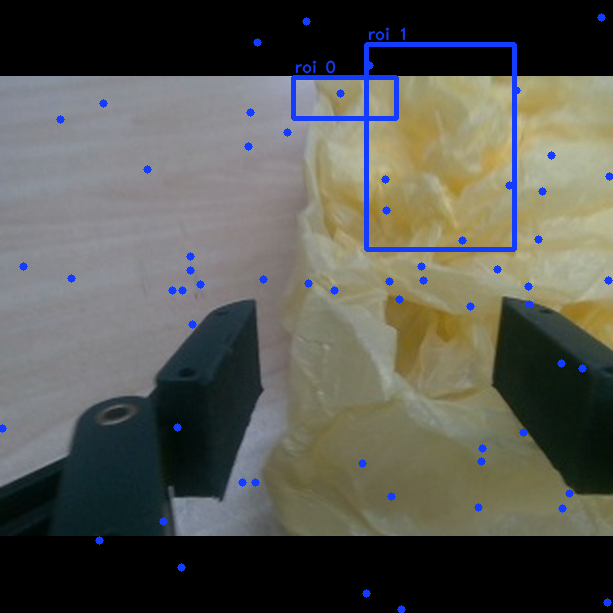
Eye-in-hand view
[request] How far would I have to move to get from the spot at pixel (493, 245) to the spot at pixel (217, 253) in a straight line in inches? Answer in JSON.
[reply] {"estimate_in": 4.7}
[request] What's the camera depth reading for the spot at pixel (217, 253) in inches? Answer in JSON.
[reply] {"estimate_in": 7.7}
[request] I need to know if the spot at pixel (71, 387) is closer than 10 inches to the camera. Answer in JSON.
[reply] {"estimate": true}
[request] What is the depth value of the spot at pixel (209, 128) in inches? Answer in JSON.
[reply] {"estimate_in": 9.6}
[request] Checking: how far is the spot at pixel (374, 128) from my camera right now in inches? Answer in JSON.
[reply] {"estimate_in": 6.3}
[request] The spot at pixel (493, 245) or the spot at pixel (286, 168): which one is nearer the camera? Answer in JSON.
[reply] {"estimate": "spot at pixel (493, 245)"}
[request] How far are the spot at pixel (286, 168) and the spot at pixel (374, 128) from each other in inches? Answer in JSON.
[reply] {"estimate_in": 3.0}
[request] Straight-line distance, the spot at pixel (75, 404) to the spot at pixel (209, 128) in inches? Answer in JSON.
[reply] {"estimate_in": 6.5}
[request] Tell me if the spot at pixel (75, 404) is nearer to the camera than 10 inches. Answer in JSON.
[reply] {"estimate": true}
